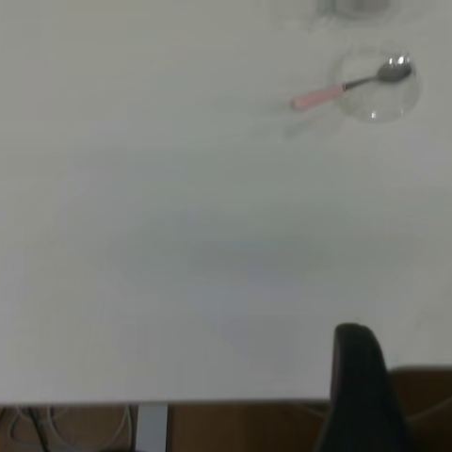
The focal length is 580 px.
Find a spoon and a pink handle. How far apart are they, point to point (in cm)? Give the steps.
Spoon: at (396, 68), depth ≈ 57.3 cm
Pink handle: at (302, 103), depth ≈ 56.0 cm
Gap across the image ≈ 10.1 cm
Depth gap = 57.3 - 56.0 = 1.3 cm
Straight-line distance = √(gap across the image² + depth gap²) = √(10.1² + 1.3²) = 10.2 cm
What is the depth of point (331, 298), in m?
0.477
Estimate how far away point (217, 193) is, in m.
0.520
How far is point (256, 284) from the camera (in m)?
0.483
